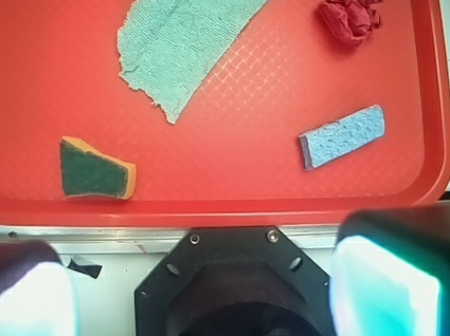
> If the image were flipped top-to-bottom, would the blue sponge located at (x=342, y=137) lie to the left or right of the yellow sponge located at (x=97, y=170)?
right
> Is the yellow sponge located at (x=97, y=170) neither right of the centre nor in the exact middle of the photo?
yes
> Tapping the crumpled red cloth located at (x=351, y=12) on its right edge sends it which way, toward the centre or away from the centre of the image?
toward the centre
